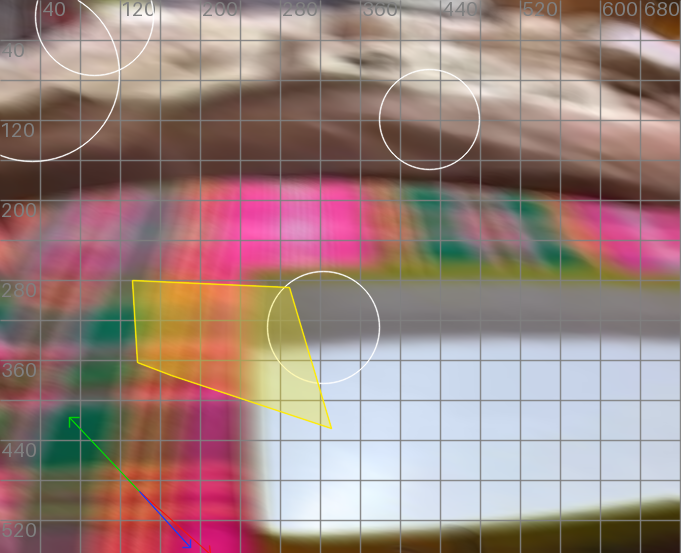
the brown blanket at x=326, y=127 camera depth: 30 inches
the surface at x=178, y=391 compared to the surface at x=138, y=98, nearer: The surface at x=178, y=391
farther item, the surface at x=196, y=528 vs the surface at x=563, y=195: The surface at x=563, y=195
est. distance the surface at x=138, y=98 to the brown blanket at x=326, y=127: 11 inches
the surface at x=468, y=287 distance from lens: 12 inches
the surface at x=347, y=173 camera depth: 29 inches
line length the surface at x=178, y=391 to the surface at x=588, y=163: 28 inches
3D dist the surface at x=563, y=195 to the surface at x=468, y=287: 21 inches
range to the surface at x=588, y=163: 31 inches
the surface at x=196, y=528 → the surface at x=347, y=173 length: 23 inches
